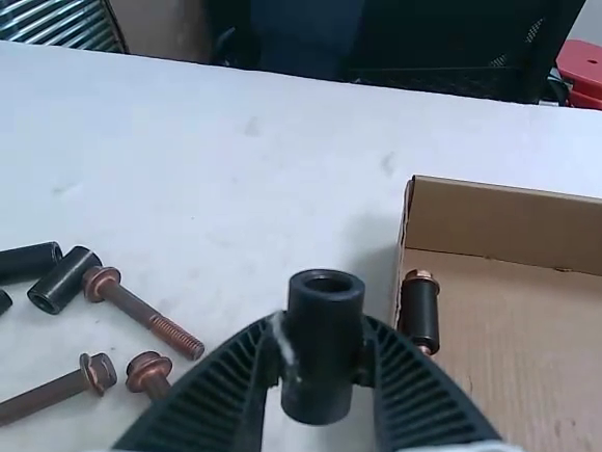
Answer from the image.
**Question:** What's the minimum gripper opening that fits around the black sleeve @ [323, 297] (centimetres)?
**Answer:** Around 2.2 cm, I'd say.

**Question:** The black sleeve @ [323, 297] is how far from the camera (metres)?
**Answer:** Estimated at 0.113 m.

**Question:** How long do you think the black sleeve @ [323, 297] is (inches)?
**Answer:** 1.6 in.

